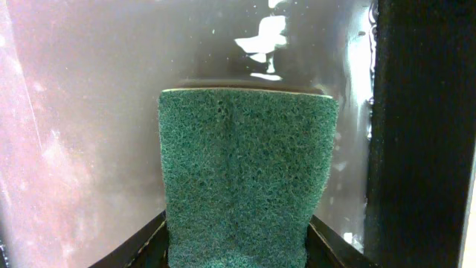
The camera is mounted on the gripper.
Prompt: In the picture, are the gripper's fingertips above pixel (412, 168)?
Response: No.

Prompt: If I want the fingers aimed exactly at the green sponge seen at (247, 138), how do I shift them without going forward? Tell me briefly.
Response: Adjust 0.1 inches right and 1.5 inches up.

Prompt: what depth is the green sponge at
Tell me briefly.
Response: That's 2.9 inches.

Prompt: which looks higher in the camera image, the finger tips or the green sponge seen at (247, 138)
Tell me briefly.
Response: In the camera image, the green sponge seen at (247, 138) appears higher than the finger tips.

